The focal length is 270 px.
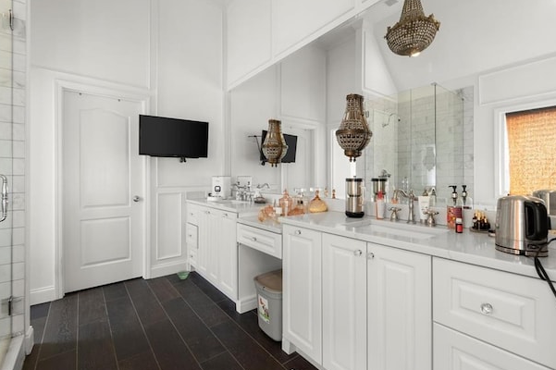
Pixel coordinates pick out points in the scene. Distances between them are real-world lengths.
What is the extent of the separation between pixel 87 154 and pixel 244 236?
2.01 metres

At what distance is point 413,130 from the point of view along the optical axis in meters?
1.81

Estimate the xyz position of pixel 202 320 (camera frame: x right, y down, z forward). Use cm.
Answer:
(-62, 112, 227)

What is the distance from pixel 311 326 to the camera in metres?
1.62

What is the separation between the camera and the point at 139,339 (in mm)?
2024

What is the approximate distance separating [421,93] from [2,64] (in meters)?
2.72

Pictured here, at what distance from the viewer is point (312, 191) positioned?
264cm

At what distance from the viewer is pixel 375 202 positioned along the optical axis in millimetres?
1913

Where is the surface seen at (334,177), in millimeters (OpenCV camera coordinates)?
(496, -70, 2391)

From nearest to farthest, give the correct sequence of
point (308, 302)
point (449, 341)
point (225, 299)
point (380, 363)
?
point (449, 341) < point (380, 363) < point (308, 302) < point (225, 299)

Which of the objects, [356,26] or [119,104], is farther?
[119,104]

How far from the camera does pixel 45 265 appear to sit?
2.67 m

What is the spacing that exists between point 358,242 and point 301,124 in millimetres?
1760

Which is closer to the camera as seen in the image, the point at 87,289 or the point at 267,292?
the point at 267,292

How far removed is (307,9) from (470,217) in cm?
201

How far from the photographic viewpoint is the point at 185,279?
318 cm

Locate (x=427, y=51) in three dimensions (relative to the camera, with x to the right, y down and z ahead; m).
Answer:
(0.94, -0.84, 1.70)

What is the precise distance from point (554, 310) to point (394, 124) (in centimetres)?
136

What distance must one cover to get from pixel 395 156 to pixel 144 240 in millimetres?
2848

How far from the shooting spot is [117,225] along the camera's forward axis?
309cm

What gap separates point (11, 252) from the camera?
1.85 meters

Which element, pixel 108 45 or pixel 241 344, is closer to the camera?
pixel 241 344

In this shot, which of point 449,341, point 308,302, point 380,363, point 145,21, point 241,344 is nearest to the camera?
point 449,341
